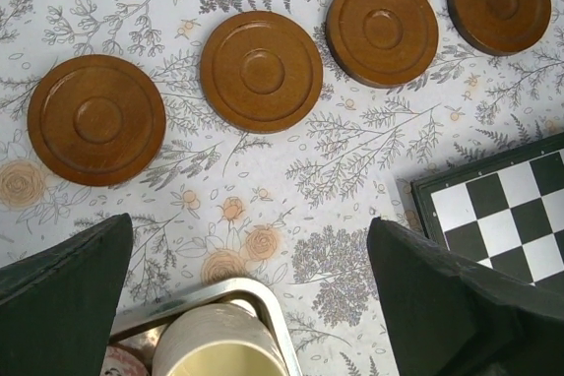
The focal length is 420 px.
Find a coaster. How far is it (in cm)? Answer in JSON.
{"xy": [95, 110], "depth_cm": 34.9}
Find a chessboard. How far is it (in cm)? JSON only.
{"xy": [550, 211], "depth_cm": 39.4}
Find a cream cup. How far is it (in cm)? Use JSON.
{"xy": [218, 359], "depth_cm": 34.5}
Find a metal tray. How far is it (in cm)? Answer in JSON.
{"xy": [139, 325], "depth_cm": 33.7}
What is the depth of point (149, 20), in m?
0.370
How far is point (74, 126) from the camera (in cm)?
34.4
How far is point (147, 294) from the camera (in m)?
0.349
